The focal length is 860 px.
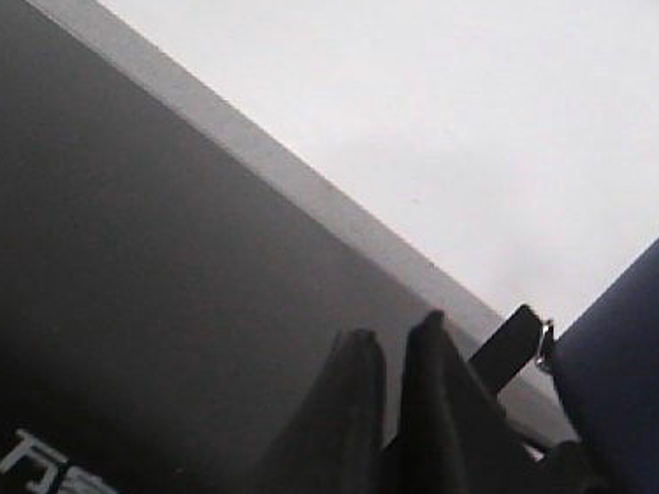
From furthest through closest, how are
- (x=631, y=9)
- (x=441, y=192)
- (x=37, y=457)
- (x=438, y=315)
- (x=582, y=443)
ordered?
(x=441, y=192), (x=631, y=9), (x=438, y=315), (x=582, y=443), (x=37, y=457)

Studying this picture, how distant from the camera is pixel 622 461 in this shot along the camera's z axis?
29.0cm

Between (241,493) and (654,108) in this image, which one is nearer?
(241,493)

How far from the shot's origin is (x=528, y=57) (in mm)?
536

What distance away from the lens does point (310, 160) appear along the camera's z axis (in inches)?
22.24

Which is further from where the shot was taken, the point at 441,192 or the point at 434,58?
the point at 441,192

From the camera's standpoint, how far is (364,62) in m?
0.54

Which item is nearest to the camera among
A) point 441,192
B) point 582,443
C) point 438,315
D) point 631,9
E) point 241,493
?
point 241,493

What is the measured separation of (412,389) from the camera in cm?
10.1

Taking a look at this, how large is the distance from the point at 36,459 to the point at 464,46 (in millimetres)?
386

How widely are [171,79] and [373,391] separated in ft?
1.44

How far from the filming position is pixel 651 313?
30.4 centimetres

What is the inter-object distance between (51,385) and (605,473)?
17.9 cm

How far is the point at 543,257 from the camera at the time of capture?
0.59 metres

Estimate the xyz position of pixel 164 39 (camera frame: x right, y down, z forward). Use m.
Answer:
(-0.102, -0.128, 0.536)

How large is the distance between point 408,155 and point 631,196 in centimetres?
15.5

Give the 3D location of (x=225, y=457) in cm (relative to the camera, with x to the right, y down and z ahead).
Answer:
(-3.1, 6.4, 27.9)

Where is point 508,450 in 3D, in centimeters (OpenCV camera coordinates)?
(1.7, 1.9, 8.4)

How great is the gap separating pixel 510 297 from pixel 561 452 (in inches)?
10.48

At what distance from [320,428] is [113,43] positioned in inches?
17.30

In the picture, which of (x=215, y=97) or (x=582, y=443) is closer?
(x=582, y=443)

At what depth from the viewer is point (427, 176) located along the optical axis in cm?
56.9

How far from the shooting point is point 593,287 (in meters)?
0.60
